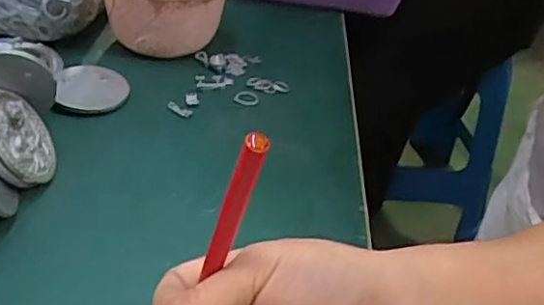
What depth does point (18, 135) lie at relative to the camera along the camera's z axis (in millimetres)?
439

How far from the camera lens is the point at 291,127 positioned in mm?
560

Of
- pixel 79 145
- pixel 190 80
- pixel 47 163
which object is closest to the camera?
pixel 47 163

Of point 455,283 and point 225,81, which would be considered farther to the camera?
point 225,81

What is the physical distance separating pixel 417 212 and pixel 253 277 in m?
1.20

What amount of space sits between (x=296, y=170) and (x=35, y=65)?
22.8 cm

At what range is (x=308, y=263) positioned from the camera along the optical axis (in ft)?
0.89

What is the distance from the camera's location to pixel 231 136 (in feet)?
1.78

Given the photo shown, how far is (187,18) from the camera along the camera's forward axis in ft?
1.97

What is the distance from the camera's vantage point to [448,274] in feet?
0.94

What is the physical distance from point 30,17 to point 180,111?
0.18 m

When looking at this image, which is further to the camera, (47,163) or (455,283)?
(47,163)

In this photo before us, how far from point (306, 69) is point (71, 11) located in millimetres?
246

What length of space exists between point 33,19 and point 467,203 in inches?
44.37

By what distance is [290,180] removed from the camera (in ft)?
1.66

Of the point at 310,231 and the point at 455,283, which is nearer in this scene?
the point at 455,283

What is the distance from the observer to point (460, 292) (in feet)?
0.94

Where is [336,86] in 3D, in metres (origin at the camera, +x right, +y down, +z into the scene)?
(0.064, -0.067, 0.617)

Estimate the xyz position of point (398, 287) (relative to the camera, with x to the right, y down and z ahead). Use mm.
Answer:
(54, 58, 280)

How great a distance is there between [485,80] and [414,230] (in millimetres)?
383

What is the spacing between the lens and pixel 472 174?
140.8 cm

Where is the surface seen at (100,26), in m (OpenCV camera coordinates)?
(-0.185, -0.136, 0.642)

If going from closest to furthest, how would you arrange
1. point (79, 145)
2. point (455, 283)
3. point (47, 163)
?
point (455, 283)
point (47, 163)
point (79, 145)
